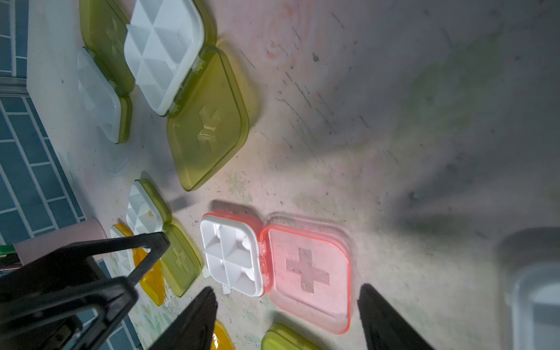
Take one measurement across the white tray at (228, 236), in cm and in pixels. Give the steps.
Actual size ≈ 6.5 cm
Opposite edges: (226, 219), (238, 290)
Size in the image = sqrt((238 - 226)^2 + (290 - 219)^2) = 72 px
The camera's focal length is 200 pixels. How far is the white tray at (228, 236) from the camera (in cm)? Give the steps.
Distance = focal length * actual size / size in the image = 200 * 6.5 / 72 = 18.1 cm
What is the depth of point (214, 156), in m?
0.164
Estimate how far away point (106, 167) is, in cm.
33.0
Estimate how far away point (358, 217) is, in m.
0.121
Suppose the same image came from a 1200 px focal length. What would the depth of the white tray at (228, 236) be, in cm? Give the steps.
Distance = focal length * actual size / size in the image = 1200 * 6.5 / 72 = 108.3 cm
